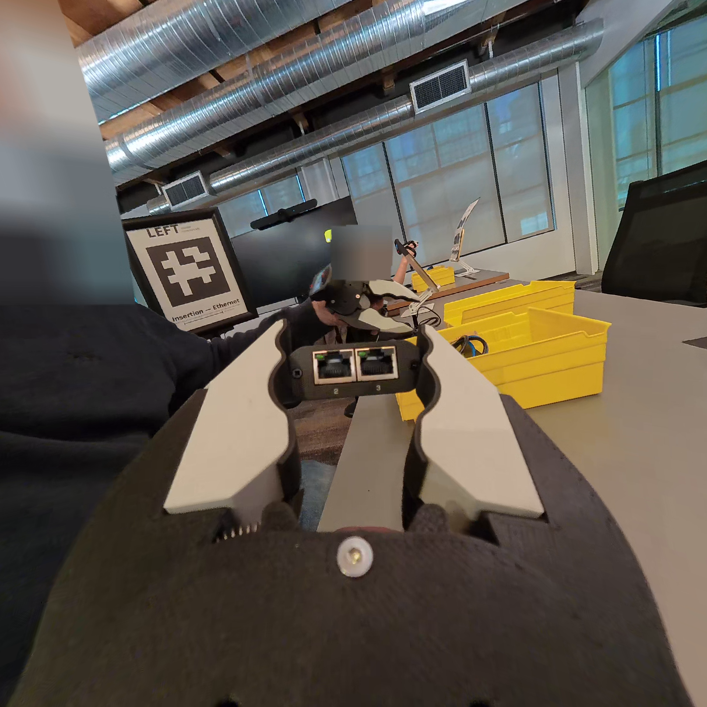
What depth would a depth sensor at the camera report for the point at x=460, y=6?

Approx. 7.9 ft

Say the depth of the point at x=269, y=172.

Approx. 14.1 ft

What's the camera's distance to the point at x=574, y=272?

Approx. 15.6 ft

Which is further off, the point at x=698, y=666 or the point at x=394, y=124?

The point at x=394, y=124

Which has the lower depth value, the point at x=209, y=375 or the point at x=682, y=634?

The point at x=682, y=634

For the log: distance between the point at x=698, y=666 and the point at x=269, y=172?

Approx. 17.0 ft

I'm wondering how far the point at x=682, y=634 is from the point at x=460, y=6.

Approx. 12.4 ft

